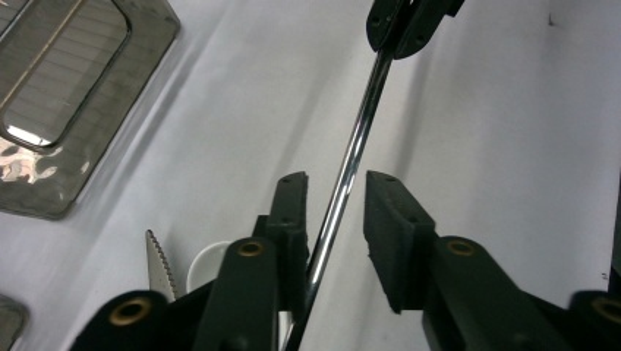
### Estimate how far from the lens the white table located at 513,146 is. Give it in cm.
Approximately 17 cm.

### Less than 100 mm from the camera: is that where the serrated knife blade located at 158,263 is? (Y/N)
N.

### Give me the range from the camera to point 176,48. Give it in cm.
Approximately 21 cm.

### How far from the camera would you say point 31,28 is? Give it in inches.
Approximately 5 in.

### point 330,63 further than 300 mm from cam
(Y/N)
N.

